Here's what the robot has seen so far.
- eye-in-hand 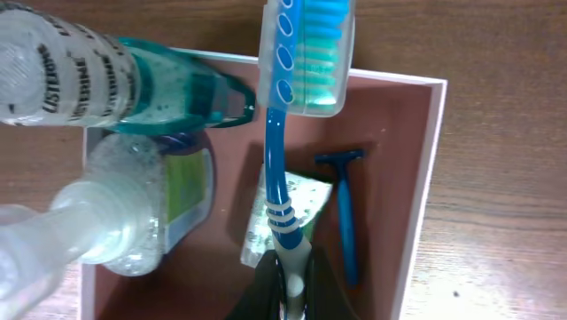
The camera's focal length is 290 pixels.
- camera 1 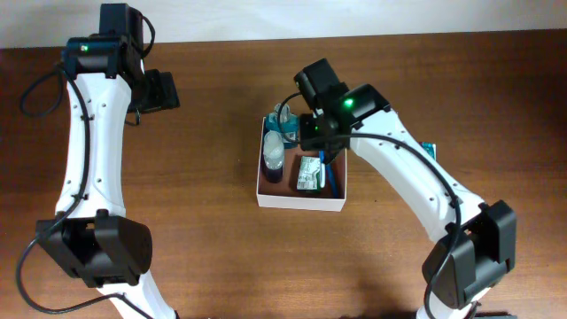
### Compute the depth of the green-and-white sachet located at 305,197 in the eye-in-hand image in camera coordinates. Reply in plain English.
The z-distance from the camera to the green-and-white sachet located at 305,197 in the eye-in-hand image is 0.217 metres.

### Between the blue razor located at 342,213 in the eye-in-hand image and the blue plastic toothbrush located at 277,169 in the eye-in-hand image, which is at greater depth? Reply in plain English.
In terms of distance to the camera, between the blue razor located at 342,213 in the eye-in-hand image and the blue plastic toothbrush located at 277,169 in the eye-in-hand image the larger belongs to the blue razor.

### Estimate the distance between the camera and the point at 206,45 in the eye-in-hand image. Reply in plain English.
From the look of it, the point at 206,45 in the eye-in-hand image is 0.245 metres from the camera.

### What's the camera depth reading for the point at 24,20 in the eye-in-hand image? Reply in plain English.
The picture puts the point at 24,20 in the eye-in-hand image at a depth of 0.072 metres.

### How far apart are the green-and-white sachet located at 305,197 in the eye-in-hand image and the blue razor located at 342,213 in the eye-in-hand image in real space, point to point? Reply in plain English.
As the crow flies, the green-and-white sachet located at 305,197 in the eye-in-hand image to the blue razor located at 342,213 in the eye-in-hand image is 0.040 metres.

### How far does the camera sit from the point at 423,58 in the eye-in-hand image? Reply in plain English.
The camera's distance to the point at 423,58 in the eye-in-hand image comes out to 0.231 metres.

